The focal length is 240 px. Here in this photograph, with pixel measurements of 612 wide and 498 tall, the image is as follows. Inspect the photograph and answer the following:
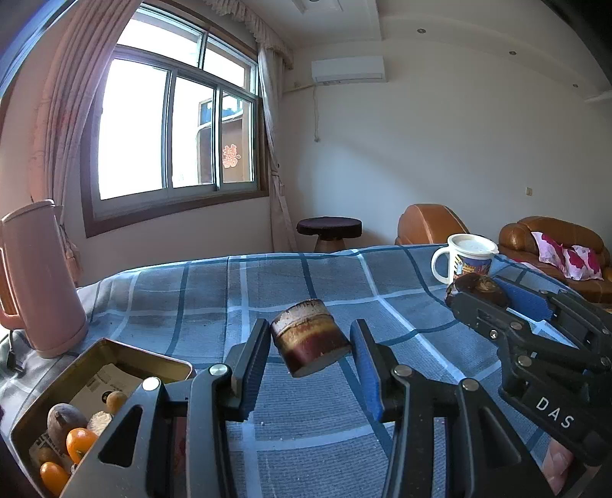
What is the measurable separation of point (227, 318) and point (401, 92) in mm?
2701

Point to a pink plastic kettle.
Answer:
(36,276)

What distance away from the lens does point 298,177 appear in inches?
100.49

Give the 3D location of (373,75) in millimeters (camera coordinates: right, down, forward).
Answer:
(684, -1959, 1789)

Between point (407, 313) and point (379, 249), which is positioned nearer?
point (407, 313)

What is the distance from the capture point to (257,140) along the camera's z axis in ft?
6.996

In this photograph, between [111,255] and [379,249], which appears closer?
[379,249]

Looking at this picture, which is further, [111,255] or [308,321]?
[111,255]

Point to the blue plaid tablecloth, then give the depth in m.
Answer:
[314, 276], 0.388 m

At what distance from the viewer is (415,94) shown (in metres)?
1.830

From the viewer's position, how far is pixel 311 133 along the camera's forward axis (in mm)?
2343

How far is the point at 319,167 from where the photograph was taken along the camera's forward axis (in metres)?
2.452

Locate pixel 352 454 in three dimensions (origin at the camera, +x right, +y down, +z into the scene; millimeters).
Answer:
(33, 143, 133)

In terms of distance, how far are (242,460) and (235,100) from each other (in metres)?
2.458

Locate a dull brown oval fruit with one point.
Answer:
[61, 419]

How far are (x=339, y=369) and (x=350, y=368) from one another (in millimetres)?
12

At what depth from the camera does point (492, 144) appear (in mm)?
1724

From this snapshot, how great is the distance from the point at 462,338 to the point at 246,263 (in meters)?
0.353

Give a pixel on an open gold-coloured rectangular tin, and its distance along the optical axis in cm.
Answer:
(126, 352), 18.3 cm

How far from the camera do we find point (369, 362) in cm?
8.4

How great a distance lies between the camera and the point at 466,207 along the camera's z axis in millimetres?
2072

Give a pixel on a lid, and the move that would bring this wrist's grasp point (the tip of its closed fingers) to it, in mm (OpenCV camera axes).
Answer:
(473, 243), offset (308, -74, 228)
